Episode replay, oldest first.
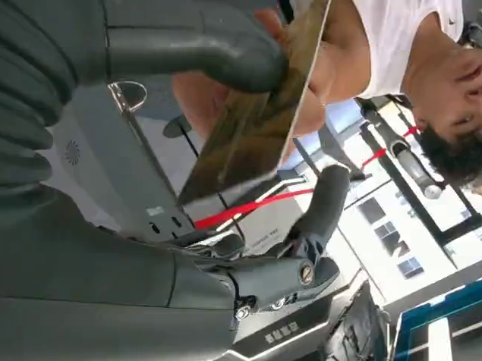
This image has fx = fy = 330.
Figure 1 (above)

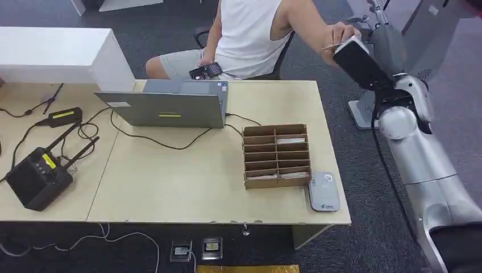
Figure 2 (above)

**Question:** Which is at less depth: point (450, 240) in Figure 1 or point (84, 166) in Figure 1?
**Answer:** Of point (450, 240) in Figure 1 and point (84, 166) in Figure 1, the shallower in depth is point (84, 166) in Figure 1.

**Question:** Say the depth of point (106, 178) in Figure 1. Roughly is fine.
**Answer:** Looking through the camera, point (106, 178) in Figure 1 is about 118 centimetres away.

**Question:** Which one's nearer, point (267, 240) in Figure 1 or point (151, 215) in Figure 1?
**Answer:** Of the two, point (267, 240) in Figure 1 and point (151, 215) in Figure 1, the one nearest the camera is point (151, 215) in Figure 1.

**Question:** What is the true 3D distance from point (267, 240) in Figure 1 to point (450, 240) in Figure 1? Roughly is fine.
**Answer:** The straight-line distance between point (267, 240) in Figure 1 and point (450, 240) in Figure 1 is 307 centimetres.

